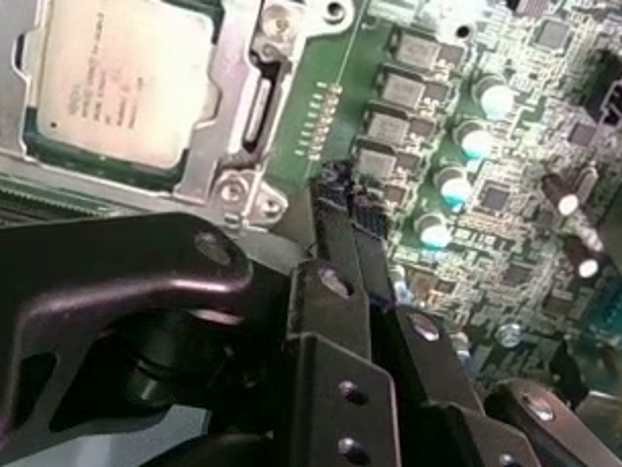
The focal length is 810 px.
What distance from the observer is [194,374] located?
0.356 feet

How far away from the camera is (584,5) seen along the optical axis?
202 millimetres

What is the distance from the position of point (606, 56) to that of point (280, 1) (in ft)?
0.273

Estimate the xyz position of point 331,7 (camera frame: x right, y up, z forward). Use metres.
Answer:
(0.005, 0.055, 0.201)

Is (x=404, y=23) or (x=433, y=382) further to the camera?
(x=404, y=23)

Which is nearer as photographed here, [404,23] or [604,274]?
[404,23]

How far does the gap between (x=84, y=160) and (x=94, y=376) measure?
0.122 metres

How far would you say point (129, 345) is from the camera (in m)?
0.105

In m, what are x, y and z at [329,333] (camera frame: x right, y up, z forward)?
(0.002, -0.013, 0.106)

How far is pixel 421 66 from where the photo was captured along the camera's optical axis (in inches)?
7.93

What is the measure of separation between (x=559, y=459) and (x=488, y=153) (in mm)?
125

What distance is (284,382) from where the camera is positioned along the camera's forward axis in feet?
0.310

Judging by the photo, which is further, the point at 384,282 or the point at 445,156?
the point at 445,156

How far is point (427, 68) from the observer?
0.671ft

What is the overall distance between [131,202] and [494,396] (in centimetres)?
13.3

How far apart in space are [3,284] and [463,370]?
0.067m

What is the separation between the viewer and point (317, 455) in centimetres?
7.9

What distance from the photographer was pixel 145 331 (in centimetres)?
10.4

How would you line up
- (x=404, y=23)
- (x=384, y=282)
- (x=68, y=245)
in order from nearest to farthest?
(x=68, y=245)
(x=384, y=282)
(x=404, y=23)

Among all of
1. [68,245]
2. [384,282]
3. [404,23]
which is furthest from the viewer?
[404,23]

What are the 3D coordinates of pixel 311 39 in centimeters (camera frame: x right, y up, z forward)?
(0.0, 4.8, 20.5)

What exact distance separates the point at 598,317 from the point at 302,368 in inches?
6.94

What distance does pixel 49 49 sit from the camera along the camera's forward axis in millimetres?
196
